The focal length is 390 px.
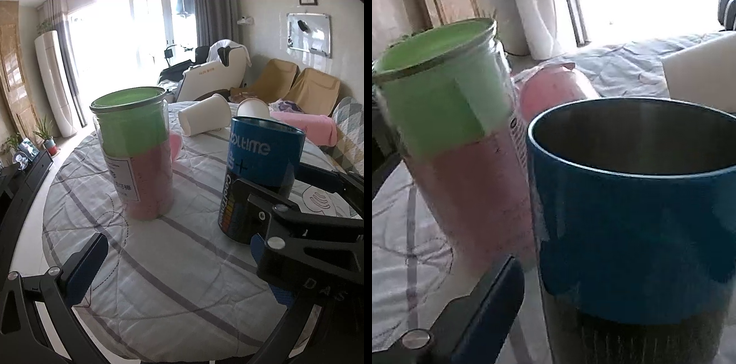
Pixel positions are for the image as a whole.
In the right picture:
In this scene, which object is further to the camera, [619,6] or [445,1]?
[619,6]

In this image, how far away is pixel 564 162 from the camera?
0.09 metres

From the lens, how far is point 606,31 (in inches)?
109.99

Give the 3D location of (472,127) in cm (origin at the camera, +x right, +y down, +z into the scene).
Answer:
(-3.6, -2.3, 16.6)

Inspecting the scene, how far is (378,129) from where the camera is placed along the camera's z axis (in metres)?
1.53

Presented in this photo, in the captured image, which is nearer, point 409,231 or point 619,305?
point 619,305

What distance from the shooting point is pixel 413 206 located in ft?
0.97

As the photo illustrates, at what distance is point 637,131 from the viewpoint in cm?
12.0

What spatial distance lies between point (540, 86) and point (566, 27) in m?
2.52

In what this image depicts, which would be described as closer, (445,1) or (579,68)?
(579,68)

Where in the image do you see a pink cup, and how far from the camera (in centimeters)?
(554,90), 25.4 centimeters

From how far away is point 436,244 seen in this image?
9.95 inches

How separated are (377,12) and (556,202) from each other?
6.909 ft

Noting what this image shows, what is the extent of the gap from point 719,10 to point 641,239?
2.00 meters

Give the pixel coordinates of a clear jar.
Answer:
(457,134)

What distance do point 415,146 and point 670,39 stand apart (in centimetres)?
37.3

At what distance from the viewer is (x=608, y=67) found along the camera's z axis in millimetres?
409

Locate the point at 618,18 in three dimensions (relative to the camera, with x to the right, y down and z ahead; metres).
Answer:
(0.469, -1.289, 2.818)

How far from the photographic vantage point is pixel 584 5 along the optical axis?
8.499ft
